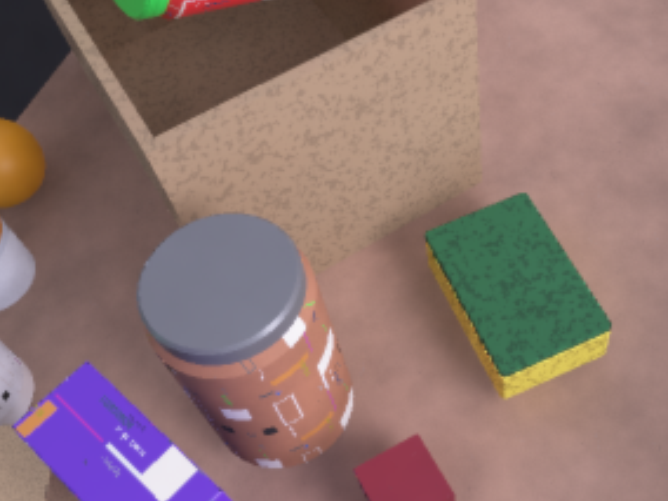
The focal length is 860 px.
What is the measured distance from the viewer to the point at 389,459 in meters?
0.471

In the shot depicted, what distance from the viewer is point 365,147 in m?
0.528

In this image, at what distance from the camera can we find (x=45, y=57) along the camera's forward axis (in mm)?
1159

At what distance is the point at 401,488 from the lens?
1.511 ft

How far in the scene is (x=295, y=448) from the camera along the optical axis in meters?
0.495

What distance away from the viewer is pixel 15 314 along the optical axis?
621 mm

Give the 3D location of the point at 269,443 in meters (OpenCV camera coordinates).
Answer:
(-0.036, 0.108, 0.484)

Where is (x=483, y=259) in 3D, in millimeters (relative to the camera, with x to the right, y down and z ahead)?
(94, 6, 537)

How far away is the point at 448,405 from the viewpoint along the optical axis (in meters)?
0.526

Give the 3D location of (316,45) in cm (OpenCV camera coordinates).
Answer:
(-1.3, -16.6, 71.9)

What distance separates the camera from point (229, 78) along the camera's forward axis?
2.340 ft

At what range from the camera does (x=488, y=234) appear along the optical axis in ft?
1.794
